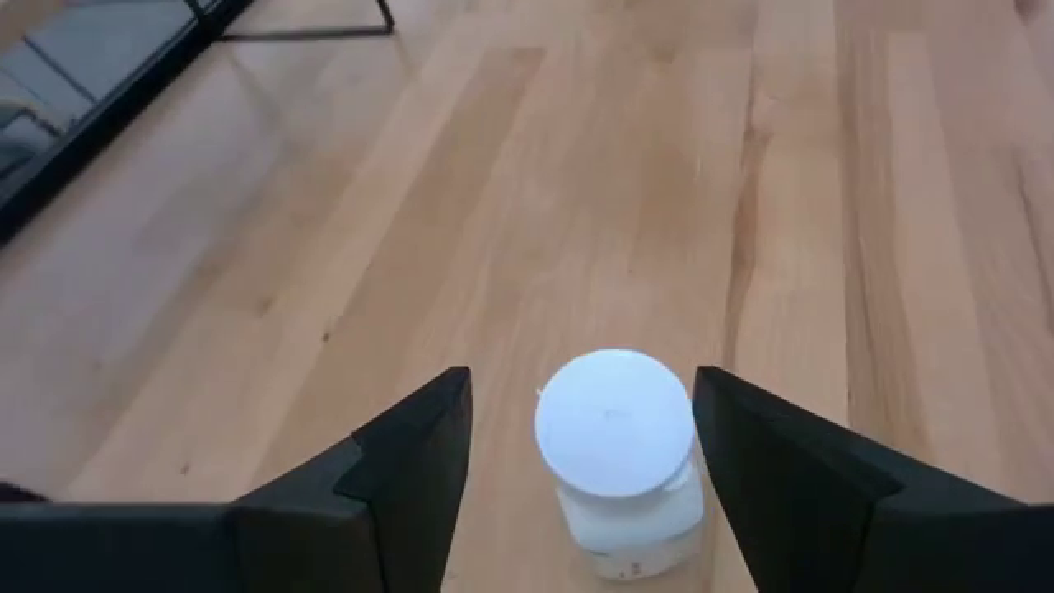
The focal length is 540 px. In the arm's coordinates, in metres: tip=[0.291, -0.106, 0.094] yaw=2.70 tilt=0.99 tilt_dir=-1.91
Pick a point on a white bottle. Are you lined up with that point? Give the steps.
White bottle: pixel (613, 414)
Spot straight below the gripper: (587, 430)
Offset right in the picture ≈ 0.006 m
Offset up in the picture ≈ 0.005 m
Picture right, in the arm's axes = (cos(yaw), sin(yaw)) = (cos(2.70), sin(2.70)) = (-0.904, 0.427)
Picture up, in the arm's axes = (-sin(yaw), cos(yaw)) = (-0.427, -0.904)
Move = offset right × picture right + offset up × picture up = 0.006 × (-0.904, 0.427) + 0.005 × (-0.427, -0.904) = (-0.008, -0.002) m
Goal = tip + move = (0.291, -0.106) + (-0.008, -0.002) = (0.283, -0.108) m
Length of the move = √((-0.008)² + (-0.002)²) = 0.008 m
Lined up (within 0.02 m)? 0.008 < 0.02, so yes
